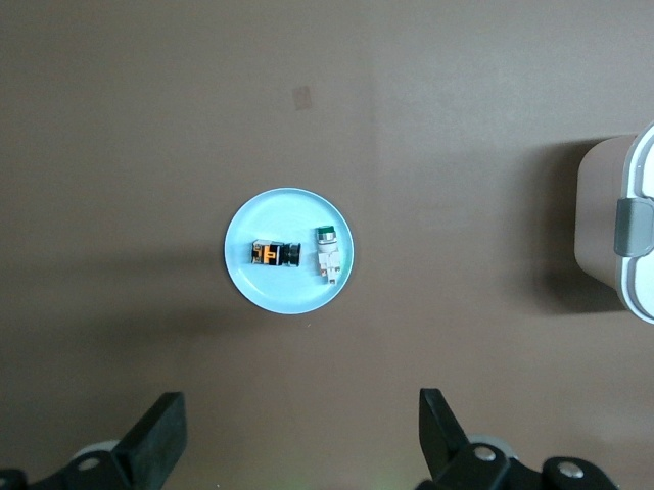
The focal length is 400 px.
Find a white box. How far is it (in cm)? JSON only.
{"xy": [639, 235], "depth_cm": 42.1}
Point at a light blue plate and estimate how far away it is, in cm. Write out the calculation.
Position in the image: (291, 208)
Edges: (225, 251), (353, 251)
Size in the image = 353 − 225 = 128 px
Physical size ≈ 18.4 cm
Distance from the camera = focal length × physical size / size in the image = 400 × 18.4 / 128 = 57.5 cm
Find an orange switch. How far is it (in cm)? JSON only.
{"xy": [274, 254], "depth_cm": 55.3}
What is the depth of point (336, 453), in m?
0.65
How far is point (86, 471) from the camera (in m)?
0.10
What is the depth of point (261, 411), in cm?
63.5
